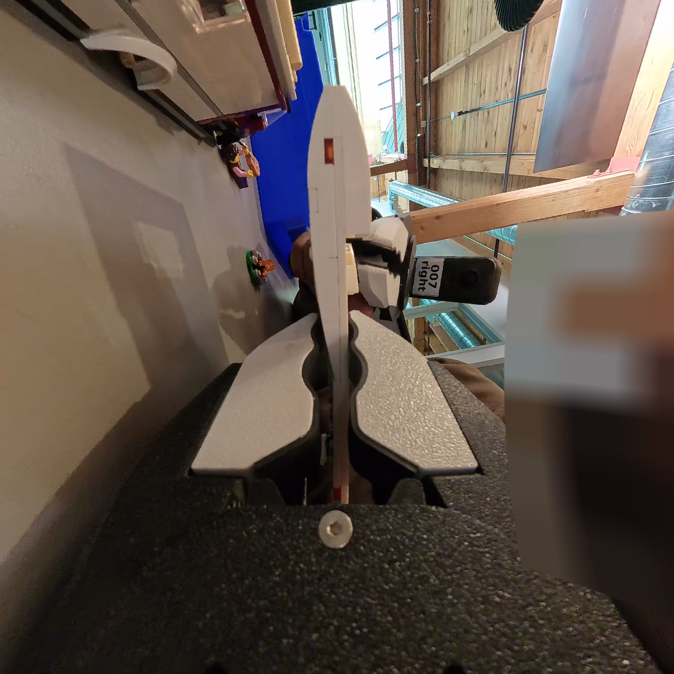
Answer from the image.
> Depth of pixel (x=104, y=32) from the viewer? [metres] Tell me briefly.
Pixel (x=104, y=32) is at a depth of 0.091 m.
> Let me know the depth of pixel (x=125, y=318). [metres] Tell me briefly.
The distance between the lens and pixel (x=125, y=318) is 0.093 m.
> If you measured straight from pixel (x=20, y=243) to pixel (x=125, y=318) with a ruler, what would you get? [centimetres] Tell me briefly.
As the crow flies, pixel (x=20, y=243) to pixel (x=125, y=318) is 3.2 cm.
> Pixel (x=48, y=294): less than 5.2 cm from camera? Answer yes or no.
No.
